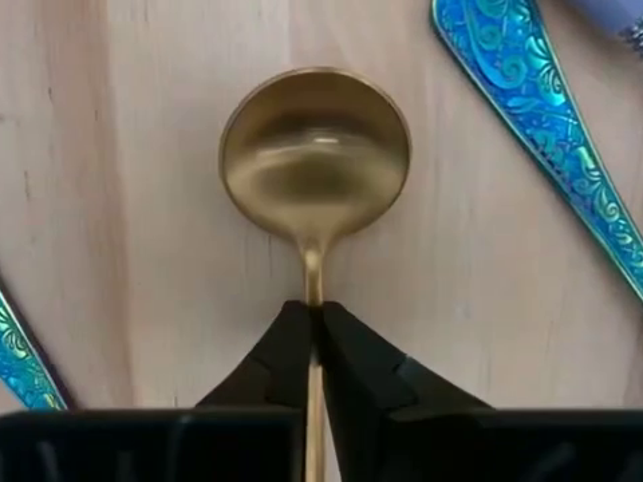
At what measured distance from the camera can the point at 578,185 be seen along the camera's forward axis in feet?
0.32

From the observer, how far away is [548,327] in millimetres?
110

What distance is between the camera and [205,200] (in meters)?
0.10

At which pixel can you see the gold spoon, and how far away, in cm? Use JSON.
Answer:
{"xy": [315, 149], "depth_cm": 8.7}

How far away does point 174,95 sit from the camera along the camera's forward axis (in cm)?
9.1

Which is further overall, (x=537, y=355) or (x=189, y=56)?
(x=537, y=355)

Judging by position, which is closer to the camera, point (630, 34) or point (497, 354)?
point (630, 34)

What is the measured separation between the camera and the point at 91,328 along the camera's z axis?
0.10 meters

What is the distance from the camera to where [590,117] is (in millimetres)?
100

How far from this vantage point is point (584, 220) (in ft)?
0.33

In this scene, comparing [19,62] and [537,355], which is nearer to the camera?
[19,62]

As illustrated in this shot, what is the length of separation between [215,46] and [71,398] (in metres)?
0.09

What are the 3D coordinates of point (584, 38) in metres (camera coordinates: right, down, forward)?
(0.055, -0.043, 0.096)

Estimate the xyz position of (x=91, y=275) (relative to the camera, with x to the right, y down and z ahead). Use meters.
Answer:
(-0.054, 0.008, 0.098)

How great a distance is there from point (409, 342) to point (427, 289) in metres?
0.01

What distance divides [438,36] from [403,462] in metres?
0.08

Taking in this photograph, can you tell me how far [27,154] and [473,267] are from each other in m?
0.10

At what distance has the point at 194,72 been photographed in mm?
91
